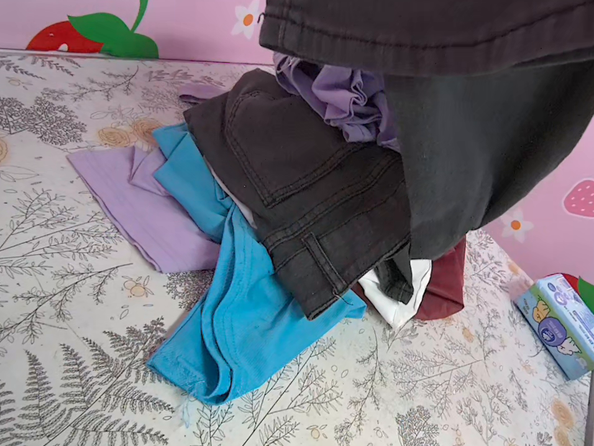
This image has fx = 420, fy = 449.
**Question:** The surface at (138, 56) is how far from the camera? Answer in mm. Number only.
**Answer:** 574

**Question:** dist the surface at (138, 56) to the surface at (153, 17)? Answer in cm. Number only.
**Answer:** 5

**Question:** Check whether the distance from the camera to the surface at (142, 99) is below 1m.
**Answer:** Yes.

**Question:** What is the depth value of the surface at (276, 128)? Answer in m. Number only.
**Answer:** 0.41

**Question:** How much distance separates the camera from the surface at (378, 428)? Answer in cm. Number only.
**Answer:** 36

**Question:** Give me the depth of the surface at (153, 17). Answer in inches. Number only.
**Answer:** 22

